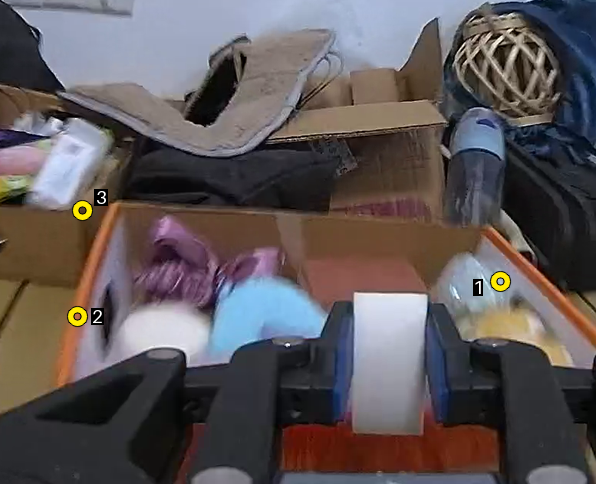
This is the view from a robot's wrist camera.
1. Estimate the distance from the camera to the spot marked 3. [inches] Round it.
17 inches
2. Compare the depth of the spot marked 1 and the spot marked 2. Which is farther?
The spot marked 1
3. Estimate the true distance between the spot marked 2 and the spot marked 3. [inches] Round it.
6 inches
